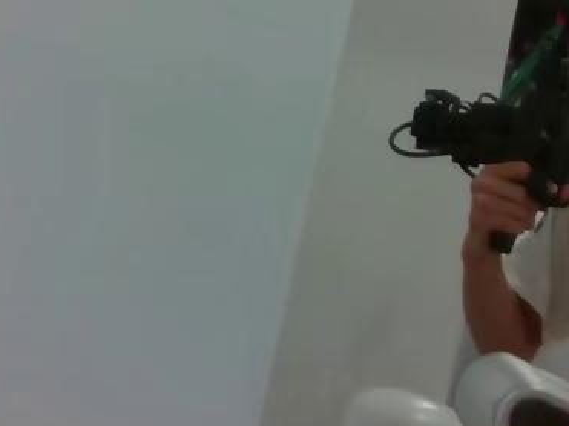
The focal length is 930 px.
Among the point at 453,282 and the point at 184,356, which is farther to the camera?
the point at 453,282

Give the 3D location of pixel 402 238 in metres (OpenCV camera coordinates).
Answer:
(0.209, 0.045, 1.684)

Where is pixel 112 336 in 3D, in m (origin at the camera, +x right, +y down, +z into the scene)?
(-0.147, 0.106, 0.796)

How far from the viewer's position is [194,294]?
0.817 metres

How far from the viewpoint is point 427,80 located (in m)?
1.840

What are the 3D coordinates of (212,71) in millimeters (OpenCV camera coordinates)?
(-66, -132, 857)

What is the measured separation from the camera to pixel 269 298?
83.2 centimetres

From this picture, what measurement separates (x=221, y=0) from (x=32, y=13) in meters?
0.175

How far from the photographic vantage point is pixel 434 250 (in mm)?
1688

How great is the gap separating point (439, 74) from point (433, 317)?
49.5 centimetres

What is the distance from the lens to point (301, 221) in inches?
33.47

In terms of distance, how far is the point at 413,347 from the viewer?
1631 millimetres

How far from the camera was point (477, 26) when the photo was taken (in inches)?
74.31

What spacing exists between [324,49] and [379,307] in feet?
2.704

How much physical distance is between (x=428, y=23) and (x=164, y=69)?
44.40 inches

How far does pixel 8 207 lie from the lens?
79.6 cm

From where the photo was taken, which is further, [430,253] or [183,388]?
[430,253]

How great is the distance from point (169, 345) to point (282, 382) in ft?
2.529

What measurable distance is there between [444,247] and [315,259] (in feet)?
0.778

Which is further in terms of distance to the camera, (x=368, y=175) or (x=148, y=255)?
(x=368, y=175)

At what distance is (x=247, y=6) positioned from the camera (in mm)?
876
